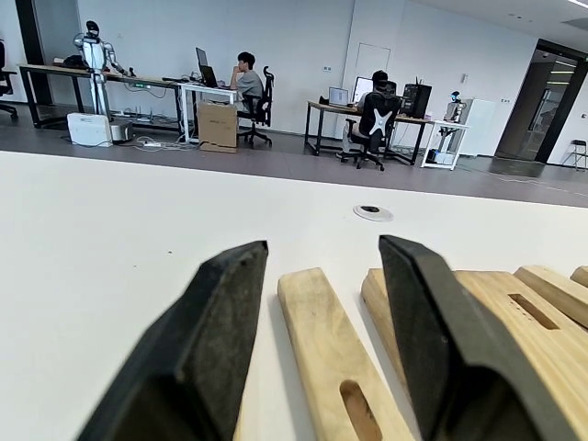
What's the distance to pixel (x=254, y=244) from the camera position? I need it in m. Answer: 0.091m
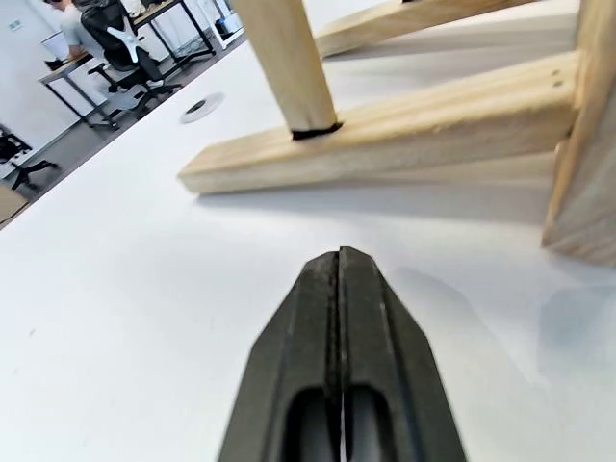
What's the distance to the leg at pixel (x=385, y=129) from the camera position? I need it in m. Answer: 0.113m
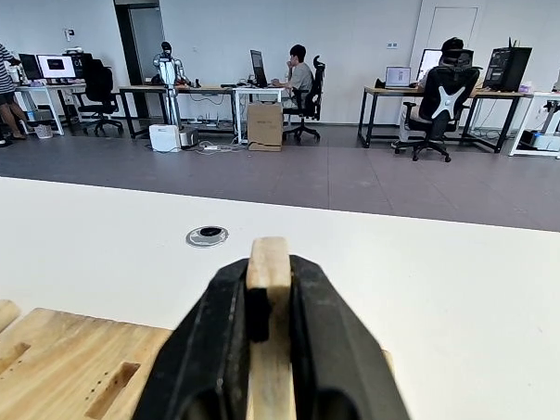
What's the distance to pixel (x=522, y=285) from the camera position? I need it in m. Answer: 0.266m
